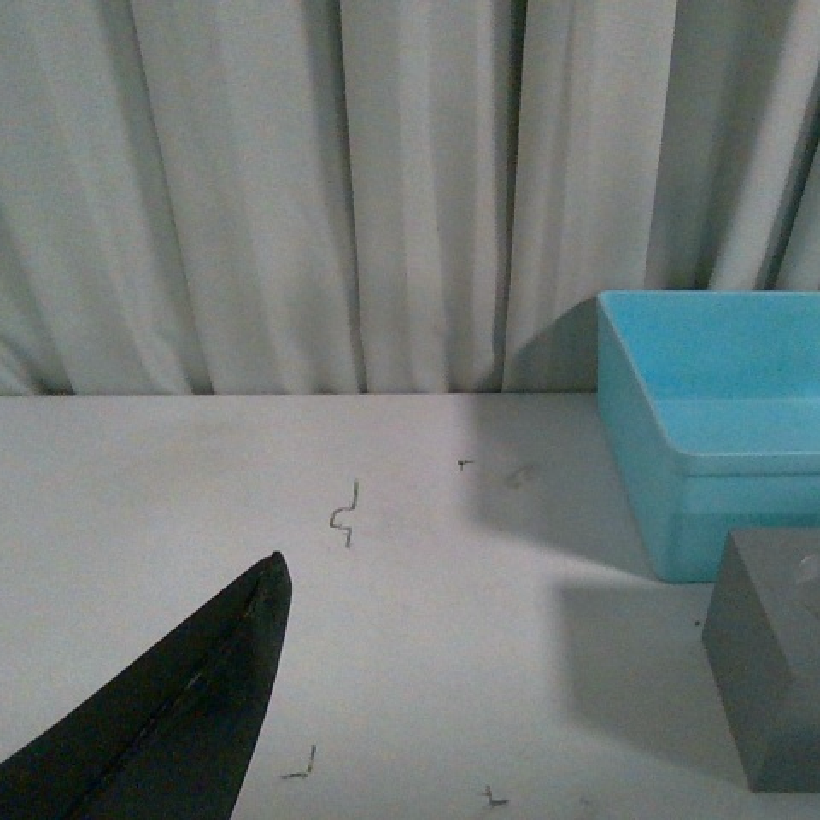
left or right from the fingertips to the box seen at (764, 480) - right
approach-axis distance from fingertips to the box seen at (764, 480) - 22.8 centimetres
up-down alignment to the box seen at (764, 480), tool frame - down by 14.6 centimetres
